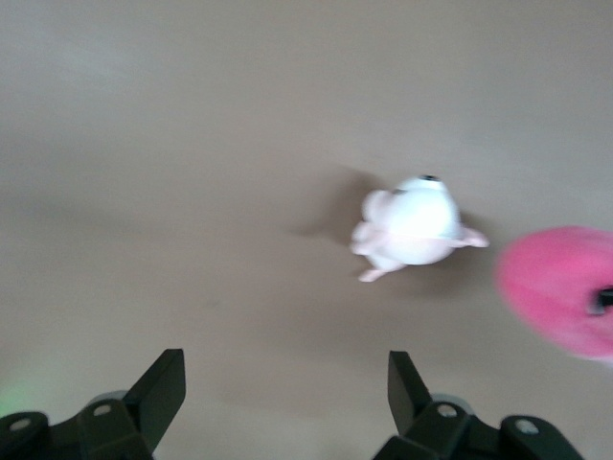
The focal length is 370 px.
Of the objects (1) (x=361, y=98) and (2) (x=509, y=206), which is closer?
(1) (x=361, y=98)

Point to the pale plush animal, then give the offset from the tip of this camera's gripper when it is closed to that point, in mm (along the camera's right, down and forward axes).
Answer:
[412, 225], offset (127, -72, 258)

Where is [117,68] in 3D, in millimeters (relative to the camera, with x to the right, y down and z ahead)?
(-259, -223, 496)

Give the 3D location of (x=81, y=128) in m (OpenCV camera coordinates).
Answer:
(-0.314, -0.145, 0.508)

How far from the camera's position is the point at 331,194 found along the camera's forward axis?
0.567m

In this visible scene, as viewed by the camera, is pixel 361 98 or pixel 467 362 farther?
pixel 467 362

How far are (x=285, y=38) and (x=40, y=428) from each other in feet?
1.715

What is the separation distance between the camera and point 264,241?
0.572 meters

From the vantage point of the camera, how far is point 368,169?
56.4 cm

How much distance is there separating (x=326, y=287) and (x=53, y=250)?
41.2 cm

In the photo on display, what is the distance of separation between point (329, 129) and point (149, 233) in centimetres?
30.6

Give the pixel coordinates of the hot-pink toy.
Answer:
(556, 287)

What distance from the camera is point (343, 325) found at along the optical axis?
618mm

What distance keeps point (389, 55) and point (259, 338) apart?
1.564ft

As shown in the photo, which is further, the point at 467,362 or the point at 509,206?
the point at 467,362

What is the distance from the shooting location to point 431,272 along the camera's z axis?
24.21 inches

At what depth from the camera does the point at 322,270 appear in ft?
1.943

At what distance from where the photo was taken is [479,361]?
0.662m

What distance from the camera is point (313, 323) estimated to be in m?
0.611
